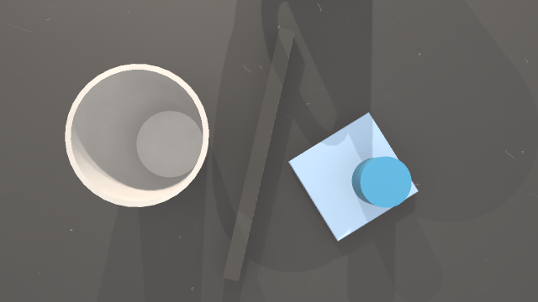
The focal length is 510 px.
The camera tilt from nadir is 2 deg.
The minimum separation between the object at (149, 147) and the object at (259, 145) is 2.9 cm.
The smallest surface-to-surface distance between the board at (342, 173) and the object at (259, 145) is 1.6 cm.
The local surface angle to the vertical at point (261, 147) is 90 deg.
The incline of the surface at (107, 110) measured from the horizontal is 83 deg.
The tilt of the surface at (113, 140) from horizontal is 83 deg.
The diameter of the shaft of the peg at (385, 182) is 3.2 cm.
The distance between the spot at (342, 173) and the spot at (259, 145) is 6.1 cm.
